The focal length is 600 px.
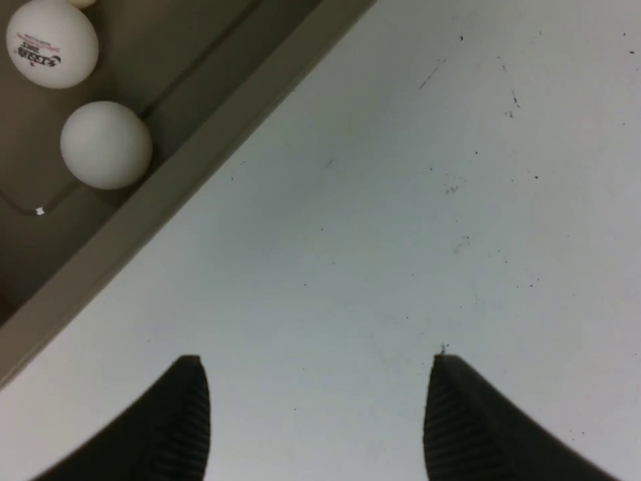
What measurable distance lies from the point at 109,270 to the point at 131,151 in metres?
0.088

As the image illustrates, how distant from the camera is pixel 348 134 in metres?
0.319

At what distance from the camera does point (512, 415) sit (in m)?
0.091

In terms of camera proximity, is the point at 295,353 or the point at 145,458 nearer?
the point at 145,458

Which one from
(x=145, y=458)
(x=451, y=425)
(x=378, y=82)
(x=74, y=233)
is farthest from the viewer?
(x=378, y=82)

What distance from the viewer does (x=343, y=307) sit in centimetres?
30.2

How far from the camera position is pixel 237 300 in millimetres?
295

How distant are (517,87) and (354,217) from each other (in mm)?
119

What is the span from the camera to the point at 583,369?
1.026 feet

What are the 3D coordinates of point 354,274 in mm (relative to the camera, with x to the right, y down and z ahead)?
(17, 17, 306)

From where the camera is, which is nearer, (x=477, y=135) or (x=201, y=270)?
(x=201, y=270)

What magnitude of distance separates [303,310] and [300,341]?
0.050ft

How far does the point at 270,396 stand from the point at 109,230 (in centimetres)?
12.5

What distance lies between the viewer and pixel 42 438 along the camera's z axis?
0.891 feet

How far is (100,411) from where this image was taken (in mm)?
277

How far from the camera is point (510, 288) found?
31.6 centimetres

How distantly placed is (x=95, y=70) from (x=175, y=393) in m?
0.252

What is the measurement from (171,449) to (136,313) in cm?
20.9

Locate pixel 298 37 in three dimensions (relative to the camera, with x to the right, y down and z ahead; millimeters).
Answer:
(-8, -75, 225)

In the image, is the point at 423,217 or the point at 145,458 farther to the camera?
the point at 423,217

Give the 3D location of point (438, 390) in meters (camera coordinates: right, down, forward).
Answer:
(0.021, 0.027, 0.109)

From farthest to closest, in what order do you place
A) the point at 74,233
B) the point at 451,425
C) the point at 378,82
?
1. the point at 378,82
2. the point at 74,233
3. the point at 451,425

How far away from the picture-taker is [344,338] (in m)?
0.299
